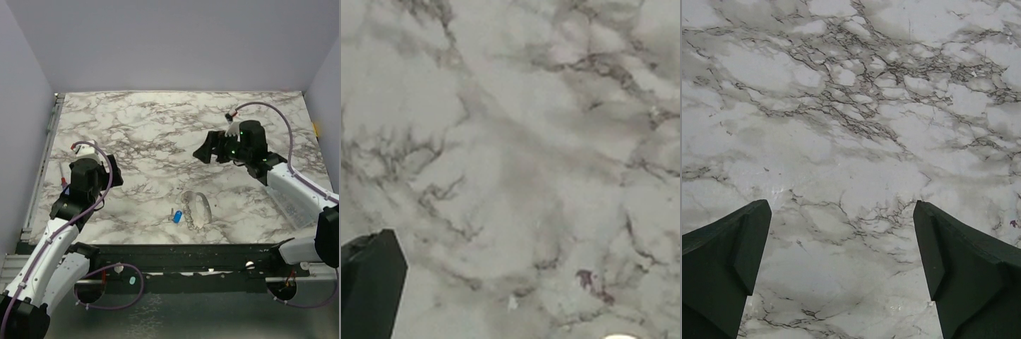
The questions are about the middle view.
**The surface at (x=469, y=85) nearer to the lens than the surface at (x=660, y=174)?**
No.

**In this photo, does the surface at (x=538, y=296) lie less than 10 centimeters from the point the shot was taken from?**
No.

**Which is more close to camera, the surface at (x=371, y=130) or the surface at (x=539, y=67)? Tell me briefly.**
I'd say the surface at (x=539, y=67).

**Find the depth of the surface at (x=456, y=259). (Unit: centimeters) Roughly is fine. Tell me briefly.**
Estimated at 38 centimeters.

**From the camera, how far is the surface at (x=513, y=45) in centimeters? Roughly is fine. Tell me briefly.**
38 centimeters from the camera.

